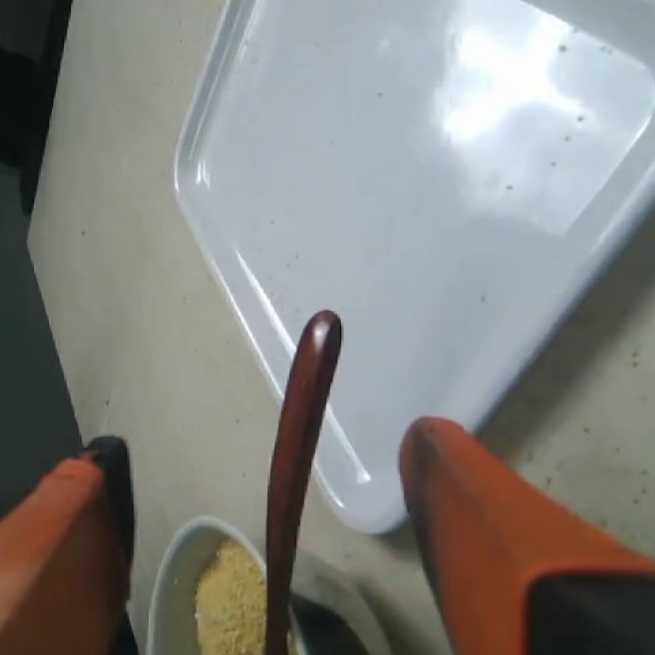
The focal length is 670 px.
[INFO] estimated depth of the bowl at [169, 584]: 27.1 centimeters
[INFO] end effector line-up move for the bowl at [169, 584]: 3.9 centimeters left, 12.8 centimeters down
